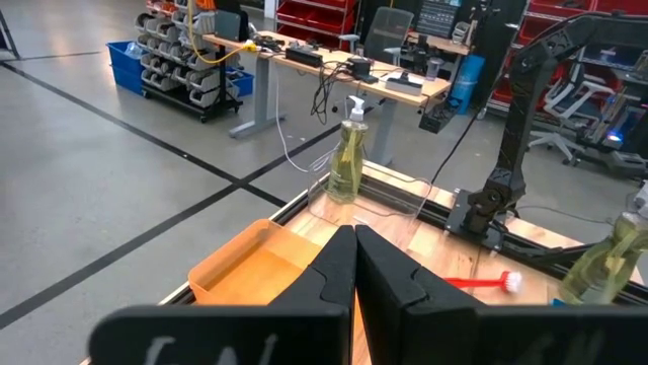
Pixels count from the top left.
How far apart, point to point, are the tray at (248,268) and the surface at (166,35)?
2.86 m
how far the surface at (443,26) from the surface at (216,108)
3.10 m
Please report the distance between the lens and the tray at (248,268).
0.60 m
